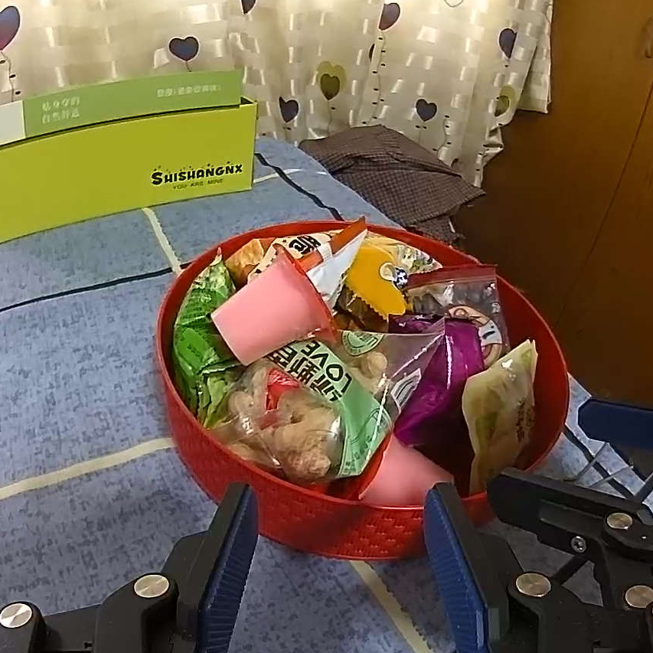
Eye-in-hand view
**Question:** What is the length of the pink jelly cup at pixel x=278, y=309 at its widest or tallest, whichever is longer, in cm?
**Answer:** approximately 4.2 cm

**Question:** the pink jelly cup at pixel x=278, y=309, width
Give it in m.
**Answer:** approximately 0.030 m

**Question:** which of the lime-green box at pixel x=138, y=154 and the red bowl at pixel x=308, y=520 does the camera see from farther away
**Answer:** the lime-green box

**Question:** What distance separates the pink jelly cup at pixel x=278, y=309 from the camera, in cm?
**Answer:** approximately 18.7 cm

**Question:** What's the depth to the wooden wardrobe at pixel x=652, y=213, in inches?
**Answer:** approximately 28.2 in

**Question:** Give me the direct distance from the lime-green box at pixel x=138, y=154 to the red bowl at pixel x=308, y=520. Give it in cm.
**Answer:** approximately 36.7 cm

